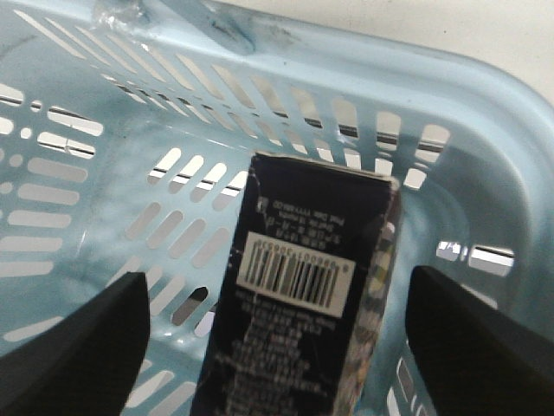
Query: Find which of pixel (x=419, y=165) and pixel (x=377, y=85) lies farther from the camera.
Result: pixel (x=419, y=165)
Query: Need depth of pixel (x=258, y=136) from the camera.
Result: 262 millimetres
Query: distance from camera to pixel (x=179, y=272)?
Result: 294 millimetres
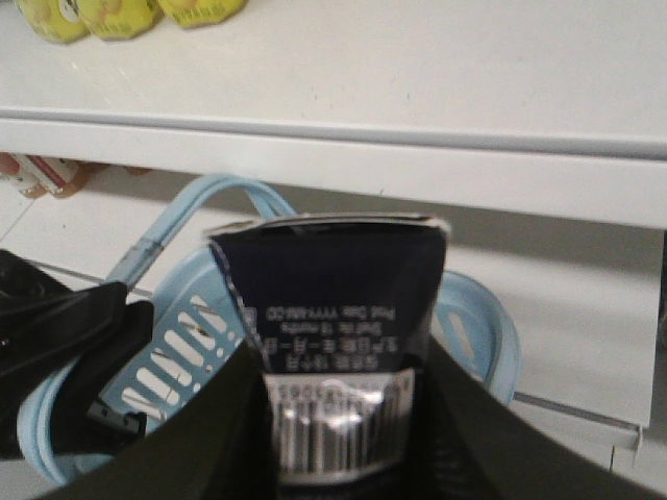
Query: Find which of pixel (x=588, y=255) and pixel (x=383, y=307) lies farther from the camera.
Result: pixel (x=588, y=255)
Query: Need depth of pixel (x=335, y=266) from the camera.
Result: 78 millimetres
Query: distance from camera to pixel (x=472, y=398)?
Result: 85 millimetres
